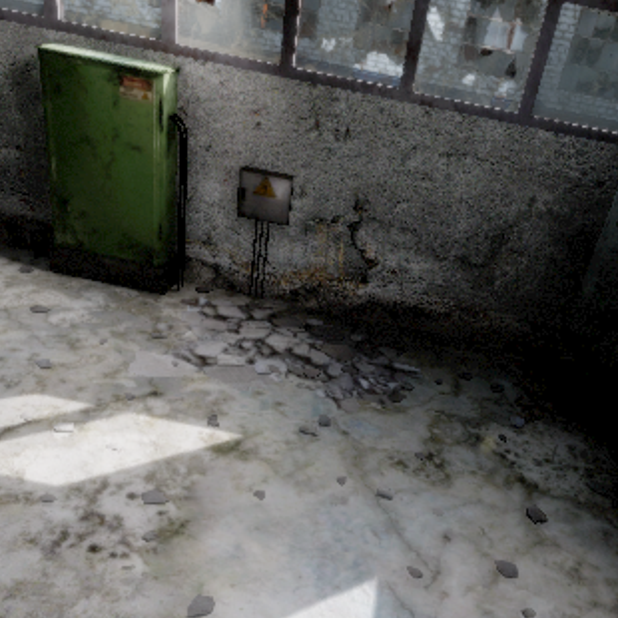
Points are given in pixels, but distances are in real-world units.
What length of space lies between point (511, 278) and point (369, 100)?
2.63 m

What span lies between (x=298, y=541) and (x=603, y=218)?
205 inches

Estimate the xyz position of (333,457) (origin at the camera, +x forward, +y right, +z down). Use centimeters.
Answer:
(554, 23, 135)

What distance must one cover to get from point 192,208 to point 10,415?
3.54 m

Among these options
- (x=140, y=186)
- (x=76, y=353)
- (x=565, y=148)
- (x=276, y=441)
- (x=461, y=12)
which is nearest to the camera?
(x=276, y=441)

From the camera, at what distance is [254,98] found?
297 inches

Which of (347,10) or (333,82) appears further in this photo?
(347,10)

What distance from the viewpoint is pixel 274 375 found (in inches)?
263

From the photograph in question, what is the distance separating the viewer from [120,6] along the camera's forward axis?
3061 centimetres

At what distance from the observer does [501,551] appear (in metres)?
4.69

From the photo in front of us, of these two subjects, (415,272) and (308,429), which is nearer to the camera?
(308,429)

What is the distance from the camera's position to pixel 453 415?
6.42 m

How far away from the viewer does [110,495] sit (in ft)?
15.7

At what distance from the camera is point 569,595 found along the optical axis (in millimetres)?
4344

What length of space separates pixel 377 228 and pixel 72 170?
3.53m

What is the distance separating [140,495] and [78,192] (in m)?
4.26

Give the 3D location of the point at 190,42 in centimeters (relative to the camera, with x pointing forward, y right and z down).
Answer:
(2626, -432, -978)

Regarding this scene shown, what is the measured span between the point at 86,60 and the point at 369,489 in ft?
17.4

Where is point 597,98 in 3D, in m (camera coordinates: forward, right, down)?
(28.19, 12.57, -8.89)

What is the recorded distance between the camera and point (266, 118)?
760 cm

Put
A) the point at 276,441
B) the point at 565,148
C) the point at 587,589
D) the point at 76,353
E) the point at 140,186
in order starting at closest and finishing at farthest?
the point at 587,589
the point at 276,441
the point at 76,353
the point at 565,148
the point at 140,186

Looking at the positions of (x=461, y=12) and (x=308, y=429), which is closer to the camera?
(x=308, y=429)

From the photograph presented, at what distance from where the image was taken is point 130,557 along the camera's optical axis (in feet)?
14.0
